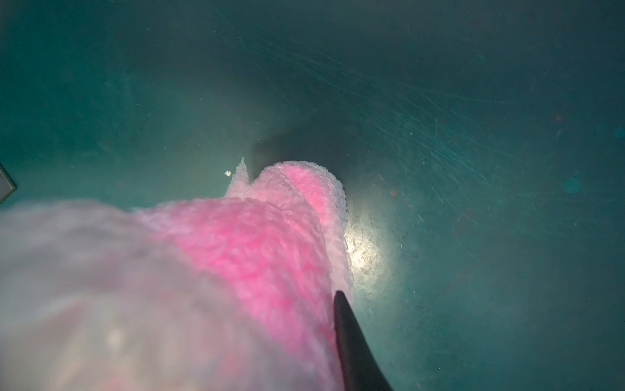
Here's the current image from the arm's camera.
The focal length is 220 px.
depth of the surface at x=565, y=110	0.173 m
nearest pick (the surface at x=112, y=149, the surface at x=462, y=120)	The surface at x=462, y=120
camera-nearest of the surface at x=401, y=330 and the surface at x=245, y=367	The surface at x=245, y=367
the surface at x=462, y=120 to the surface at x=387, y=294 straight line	0.170 m
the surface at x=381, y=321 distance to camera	0.236 m
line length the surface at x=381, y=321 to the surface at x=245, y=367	0.217 m
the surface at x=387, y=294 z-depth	0.229 m
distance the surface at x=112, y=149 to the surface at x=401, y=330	0.367 m
